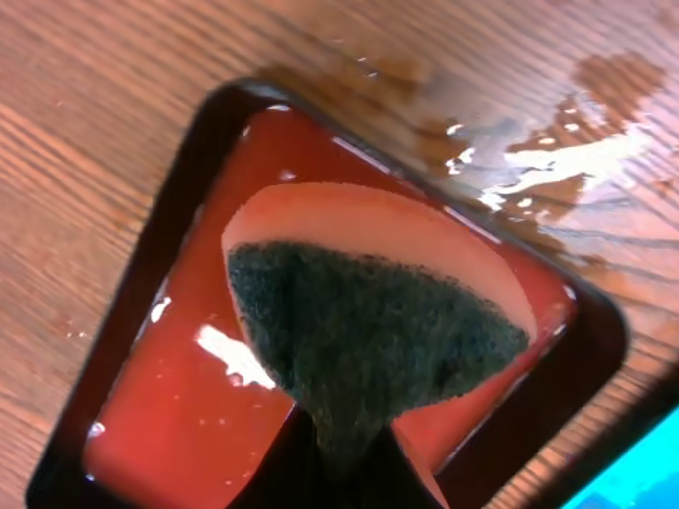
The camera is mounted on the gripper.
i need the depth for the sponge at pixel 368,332 6.8 cm
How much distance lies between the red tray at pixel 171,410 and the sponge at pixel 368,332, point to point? 22.5 cm
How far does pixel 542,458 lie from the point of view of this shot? 23.5 cm
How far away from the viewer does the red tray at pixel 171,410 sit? 25.6 cm
